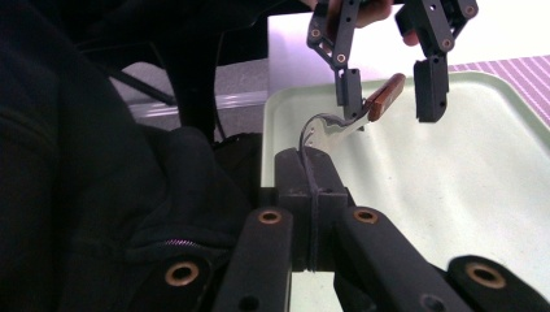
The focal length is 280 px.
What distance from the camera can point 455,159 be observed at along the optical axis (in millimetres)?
261

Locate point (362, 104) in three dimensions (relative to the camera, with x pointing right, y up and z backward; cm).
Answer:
(5.8, 3.3, -18.5)

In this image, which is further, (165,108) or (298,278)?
(165,108)

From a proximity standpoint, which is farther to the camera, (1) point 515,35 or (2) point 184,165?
(1) point 515,35

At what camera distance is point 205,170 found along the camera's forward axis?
10.71 inches

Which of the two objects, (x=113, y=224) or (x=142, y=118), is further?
(x=142, y=118)

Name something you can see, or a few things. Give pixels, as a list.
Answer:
- thin metal blade (322, 131)

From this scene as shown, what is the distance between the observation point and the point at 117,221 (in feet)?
0.750

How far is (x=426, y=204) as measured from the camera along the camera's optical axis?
0.777 feet

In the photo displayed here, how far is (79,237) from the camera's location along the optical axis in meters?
0.212

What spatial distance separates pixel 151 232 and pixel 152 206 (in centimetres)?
3.4

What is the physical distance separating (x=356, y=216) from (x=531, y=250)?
0.217 m

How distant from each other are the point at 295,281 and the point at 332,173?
0.483 ft

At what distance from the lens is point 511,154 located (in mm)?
257

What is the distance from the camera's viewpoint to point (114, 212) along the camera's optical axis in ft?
0.758

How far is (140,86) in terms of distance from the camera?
1.410m

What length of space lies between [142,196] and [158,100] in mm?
1339

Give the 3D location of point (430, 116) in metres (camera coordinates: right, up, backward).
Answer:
(0.099, 0.025, -0.179)
